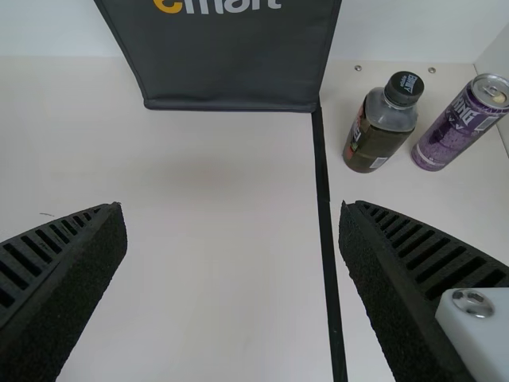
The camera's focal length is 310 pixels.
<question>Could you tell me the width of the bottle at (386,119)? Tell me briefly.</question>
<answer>About 2.7 inches, judging by the image.</answer>
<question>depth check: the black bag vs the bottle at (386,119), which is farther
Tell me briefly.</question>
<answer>The black bag, I'd say.</answer>
